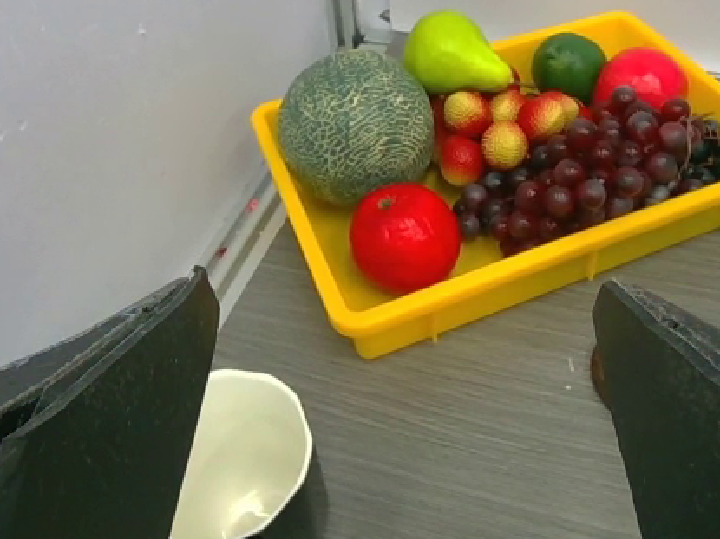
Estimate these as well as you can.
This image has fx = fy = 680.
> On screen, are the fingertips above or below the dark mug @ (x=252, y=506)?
The fingertips appear above the dark mug @ (x=252, y=506) in the camera image.
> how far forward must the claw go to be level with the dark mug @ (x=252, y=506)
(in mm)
Something like 34mm.
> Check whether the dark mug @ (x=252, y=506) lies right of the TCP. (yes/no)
no
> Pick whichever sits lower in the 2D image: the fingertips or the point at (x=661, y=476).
In the 2D image, the point at (x=661, y=476) appears lower than the fingertips.
